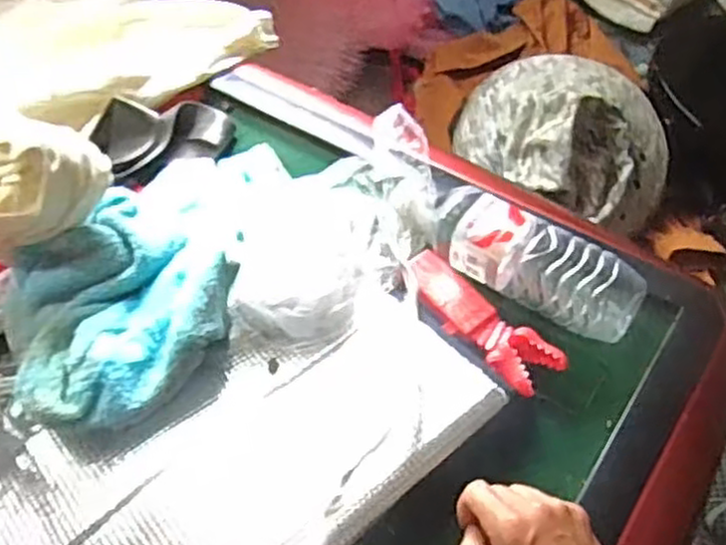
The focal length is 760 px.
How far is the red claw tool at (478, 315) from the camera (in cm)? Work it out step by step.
Edges: (414, 256), (561, 371)
Actual span across the line of sight ≈ 15.0 cm
Span in pixels = √((561 − 414)² + (371 − 256)²) = 187 px
Distance from the camera = focal length × actual span / span in pixels = 760 × 15.0 / 187 = 61.0 cm
